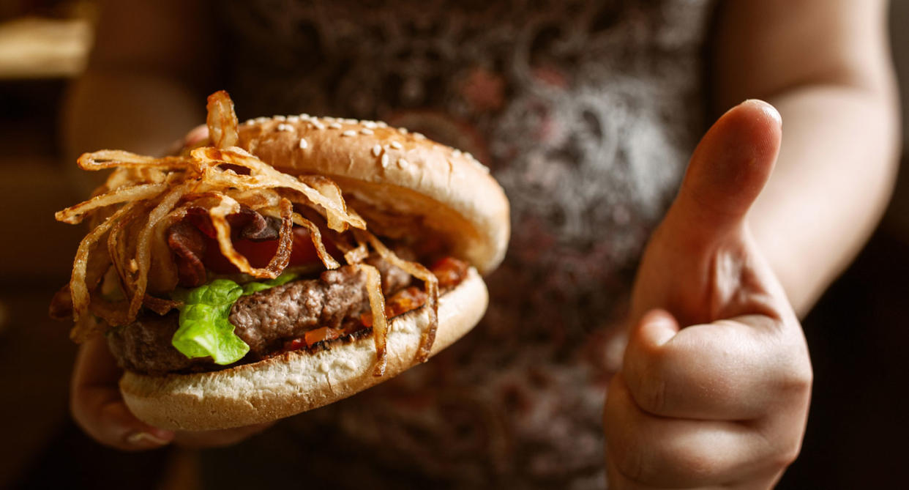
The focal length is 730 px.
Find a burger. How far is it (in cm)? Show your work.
Location: (280, 266)
Opposite edges: (51, 309), (506, 218)
Span in pixels = √((506 − 51)² + (309 − 218)²) = 464 px
Physical span ≈ 12.9 cm
Depth = focal length × physical span ÷ span in pixels = 730 × 12.9 ÷ 464 = 20.3 cm
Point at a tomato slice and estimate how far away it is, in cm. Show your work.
Location: (262, 252)
Opposite edges: (203, 258), (333, 248)
Span in pixels = √((333 − 203)² + (258 − 248)²) = 130 px
Physical span ≈ 3.7 cm
Depth = focal length × physical span ÷ span in pixels = 730 × 3.7 ÷ 130 = 20.8 cm
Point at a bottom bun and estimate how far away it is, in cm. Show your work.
Location: (297, 372)
Opposite edges: (139, 418), (485, 309)
Span in pixels = √((485 − 139)² + (418 − 309)²) = 363 px
Physical span ≈ 9.8 cm
Depth = focal length × physical span ÷ span in pixels = 730 × 9.8 ÷ 363 = 19.7 cm
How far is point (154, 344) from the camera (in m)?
0.202
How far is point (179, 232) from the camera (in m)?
0.193
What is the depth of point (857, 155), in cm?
27.8
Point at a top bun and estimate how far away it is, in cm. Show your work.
Location: (393, 176)
Opposite edges: (249, 120), (509, 225)
Span in pixels = √((509 − 249)² + (225 − 120)²) = 280 px
Physical span ≈ 8.2 cm
Depth = focal length × physical span ÷ span in pixels = 730 × 8.2 ÷ 280 = 21.4 cm
